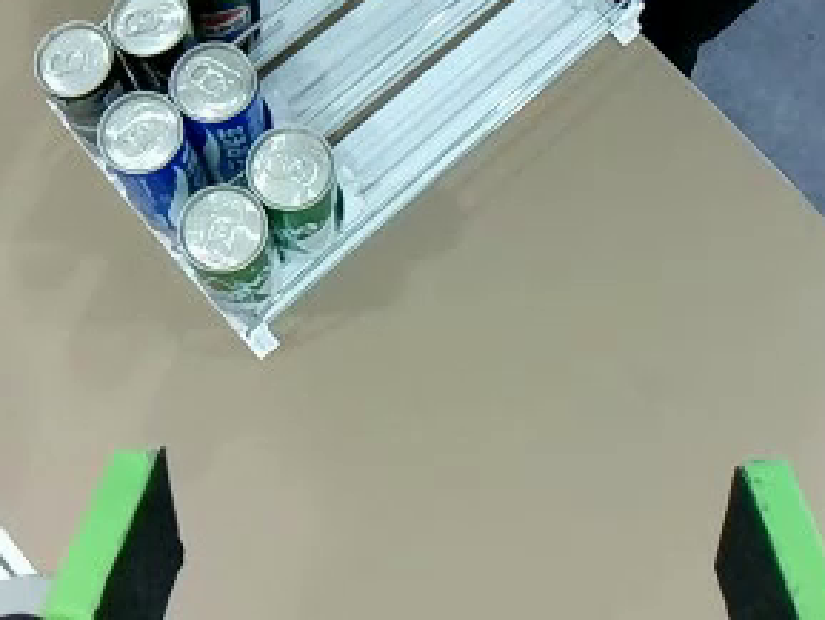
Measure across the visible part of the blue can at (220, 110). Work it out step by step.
True size ≈ 4.5 cm
Edges: (186, 125), (258, 95)
Size in the image = √((258 - 186)² + (125 - 95)²) = 78 px
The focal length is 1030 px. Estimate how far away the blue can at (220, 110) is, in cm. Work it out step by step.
Depth = focal length · true size / size in the image = 1030 · 4.5 / 78 = 59.4 cm
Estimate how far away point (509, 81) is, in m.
0.76
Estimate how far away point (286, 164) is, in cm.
58.6
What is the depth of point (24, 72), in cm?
74.2
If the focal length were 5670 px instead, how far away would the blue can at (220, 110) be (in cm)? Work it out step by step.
Depth = focal length · true size / size in the image = 5670 · 4.5 / 78 = 327.1 cm
